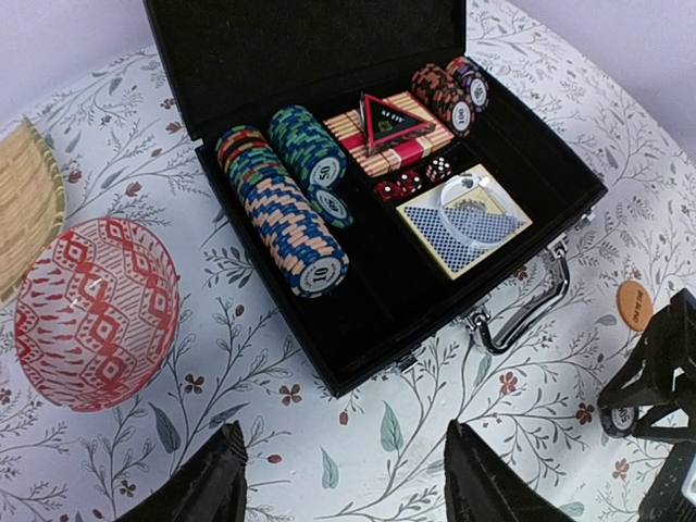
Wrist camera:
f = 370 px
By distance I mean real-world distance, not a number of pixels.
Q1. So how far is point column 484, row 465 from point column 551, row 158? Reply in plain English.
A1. The vector from point column 484, row 465 to point column 551, row 158 has a length of 31 cm.

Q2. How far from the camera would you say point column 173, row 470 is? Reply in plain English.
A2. Along the camera's viewing axis, point column 173, row 470 is 19 cm out.

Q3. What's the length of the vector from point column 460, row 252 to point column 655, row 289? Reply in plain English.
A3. In the real scene, point column 460, row 252 and point column 655, row 289 are separated by 23 cm, point to point.

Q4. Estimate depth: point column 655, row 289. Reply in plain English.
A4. The distance between the lens and point column 655, row 289 is 27 cm.

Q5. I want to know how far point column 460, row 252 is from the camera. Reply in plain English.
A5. Seen from the camera, point column 460, row 252 lies at a depth of 24 cm.

